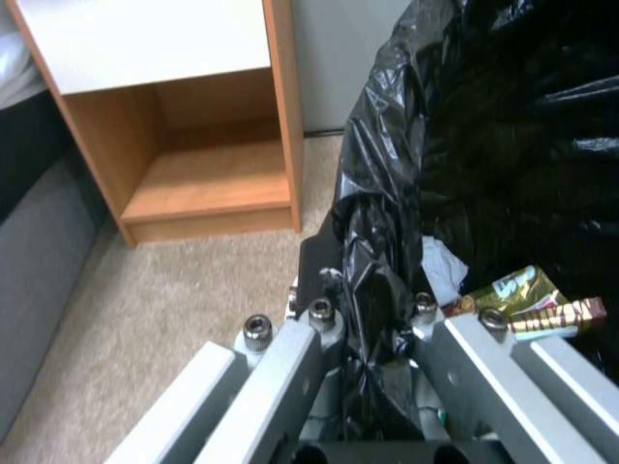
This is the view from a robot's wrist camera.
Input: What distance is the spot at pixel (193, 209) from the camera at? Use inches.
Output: 25.9 in
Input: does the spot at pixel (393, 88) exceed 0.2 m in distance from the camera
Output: no
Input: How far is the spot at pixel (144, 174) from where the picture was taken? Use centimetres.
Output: 74.5 cm
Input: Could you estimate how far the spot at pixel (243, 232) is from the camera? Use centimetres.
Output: 69.3 cm
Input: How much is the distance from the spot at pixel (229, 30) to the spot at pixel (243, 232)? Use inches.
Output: 12.4 in
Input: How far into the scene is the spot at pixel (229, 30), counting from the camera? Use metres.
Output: 0.472 m
